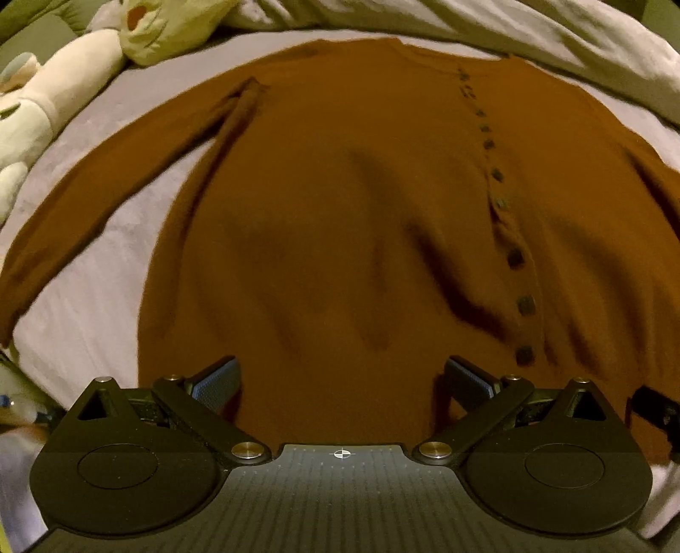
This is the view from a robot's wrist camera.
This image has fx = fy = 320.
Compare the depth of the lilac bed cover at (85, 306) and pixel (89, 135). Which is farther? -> Pixel (89, 135)
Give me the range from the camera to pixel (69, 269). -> 20.0 cm
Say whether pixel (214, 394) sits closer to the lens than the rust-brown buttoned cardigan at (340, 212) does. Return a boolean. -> True
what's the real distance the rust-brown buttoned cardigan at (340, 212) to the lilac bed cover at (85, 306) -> 20.3 cm
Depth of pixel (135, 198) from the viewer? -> 22.1 cm
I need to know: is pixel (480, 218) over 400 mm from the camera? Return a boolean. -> False
